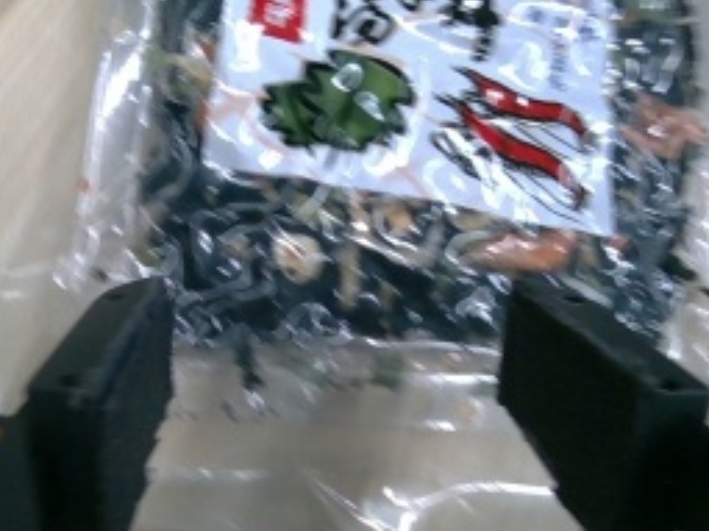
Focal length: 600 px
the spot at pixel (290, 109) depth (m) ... 0.146
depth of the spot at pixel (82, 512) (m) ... 0.063
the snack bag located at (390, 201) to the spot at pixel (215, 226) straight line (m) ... 0.042
